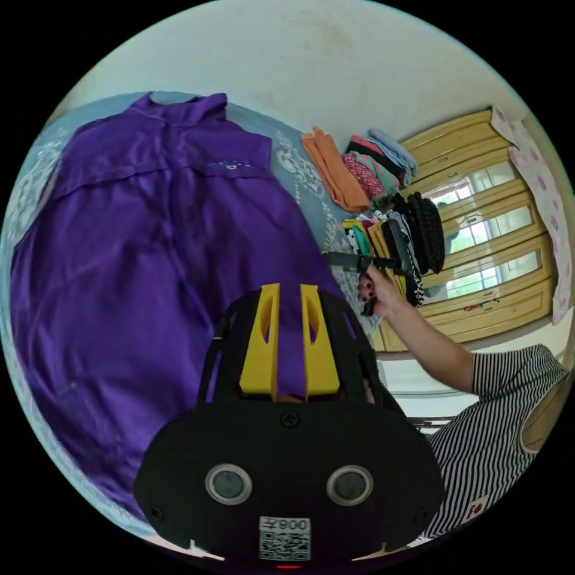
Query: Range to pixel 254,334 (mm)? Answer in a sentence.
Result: Its depth is about 84 mm.
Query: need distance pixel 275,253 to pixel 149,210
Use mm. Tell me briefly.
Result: Roughly 233 mm.
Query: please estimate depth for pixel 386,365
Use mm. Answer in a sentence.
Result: It's 1613 mm away.
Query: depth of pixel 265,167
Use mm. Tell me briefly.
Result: About 356 mm from the camera.
